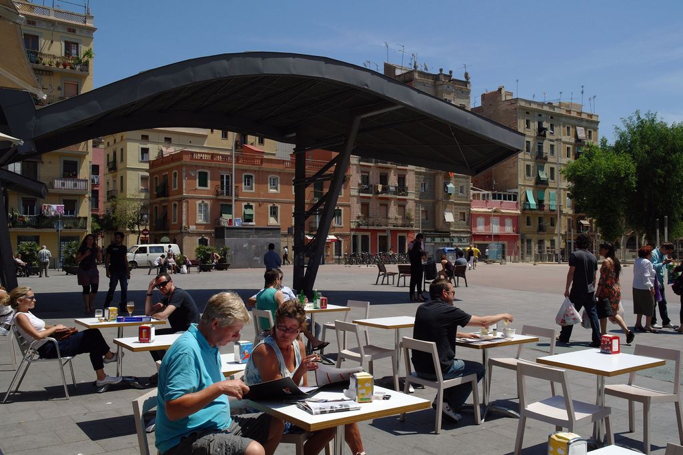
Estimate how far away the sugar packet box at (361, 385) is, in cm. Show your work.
Opposite edges: (361, 371), (361, 403)
Actual span ≈ 18.8 cm
Span in pixels = 403 - 371 = 32 px
Focal length ≈ 620 px
Depth = focal length · actual span / span in pixels = 620 · 18.8 / 32 = 364.2 cm
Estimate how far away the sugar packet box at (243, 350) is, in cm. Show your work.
Opposite edges: (243, 340), (243, 363)
Actual span ≈ 19.5 cm
Span in pixels = 363 - 340 = 23 px
Depth = focal length · actual span / span in pixels = 620 · 19.5 / 23 = 525.7 cm
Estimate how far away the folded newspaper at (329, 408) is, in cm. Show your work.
Opposite edges: (299, 408), (361, 406)
Actual span ≈ 35.8 cm
Span in pixels = √((361 - 299)² + (408 - 406)²) = 62 px
Depth = focal length · actual span / span in pixels = 620 · 35.8 / 62 = 358.0 cm
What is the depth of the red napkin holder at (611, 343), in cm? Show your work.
Opposite edges: (600, 344), (620, 344)
Actual span ≈ 17.5 cm
Span in pixels = 620 - 600 = 20 px
Depth = focal length · actual span / span in pixels = 620 · 17.5 / 20 = 542.5 cm
